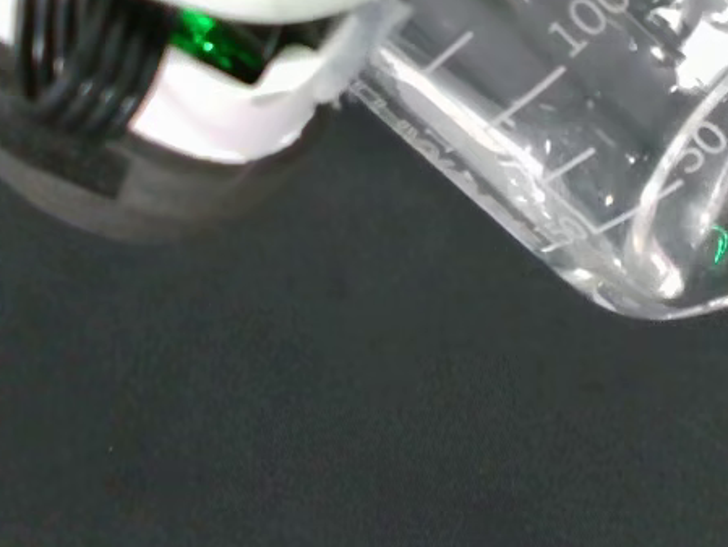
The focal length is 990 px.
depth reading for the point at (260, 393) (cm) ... 23
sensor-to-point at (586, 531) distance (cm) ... 23
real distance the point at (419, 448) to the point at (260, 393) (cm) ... 4
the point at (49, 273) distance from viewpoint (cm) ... 24
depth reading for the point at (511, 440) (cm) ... 23
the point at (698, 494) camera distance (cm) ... 23
